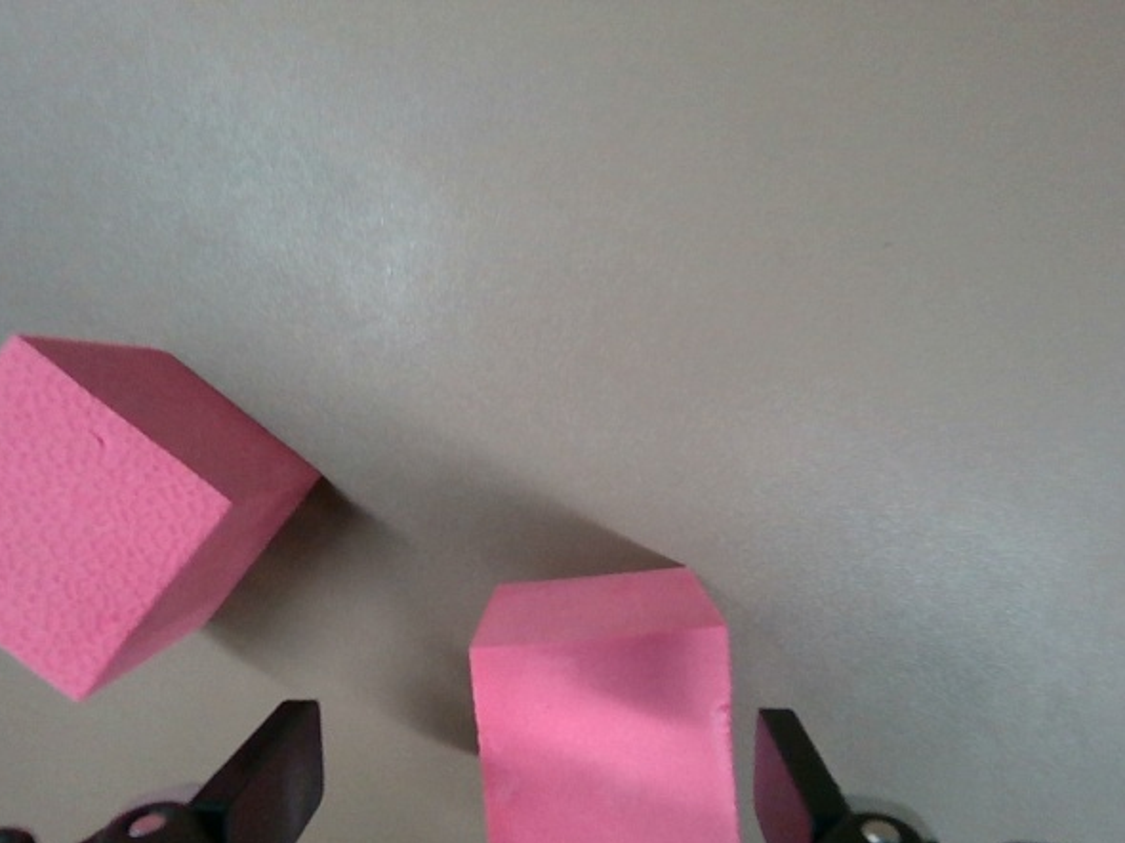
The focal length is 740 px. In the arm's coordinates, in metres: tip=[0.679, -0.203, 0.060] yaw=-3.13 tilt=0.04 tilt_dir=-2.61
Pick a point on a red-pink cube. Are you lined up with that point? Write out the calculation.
Red-pink cube: at (603, 678)
Going straight down, the gripper lands at: (539, 735)
Error right in the image ≈ 0.015 m
Error up in the image ≈ 0.013 m
Image right, in the arm's axes = (cos(yaw), sin(yaw)) = (cos(-3.13), sin(-3.13)) = (-1.000, -0.012)
Image up, in the arm's axes = (-sin(yaw), cos(yaw)) = (0.012, -1.000)
Move = error right · image right + error up · image up = 0.015 · (-1.000, -0.012) + 0.013 · (0.012, -1.000) = (-0.015, -0.013) m
New position = tip + move = (0.679, -0.203) + (-0.015, -0.013) = (0.664, -0.216) m
Distance to move = √((-0.015)² + (-0.013)²) = 0.01985 m
Lined up (within 0.02 m)? 0.01985 < 0.02, so yes
